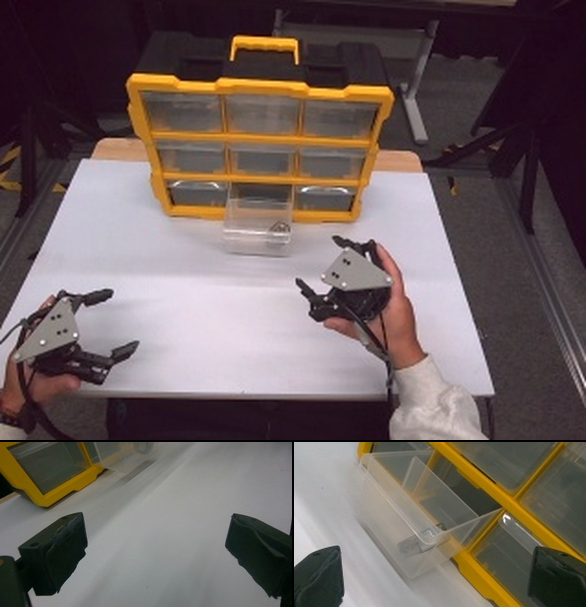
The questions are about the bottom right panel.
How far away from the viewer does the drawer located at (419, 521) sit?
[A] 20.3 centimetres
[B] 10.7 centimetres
A
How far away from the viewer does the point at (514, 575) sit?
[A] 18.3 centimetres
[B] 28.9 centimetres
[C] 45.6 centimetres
B
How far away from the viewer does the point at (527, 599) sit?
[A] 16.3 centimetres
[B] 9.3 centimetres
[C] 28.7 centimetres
C
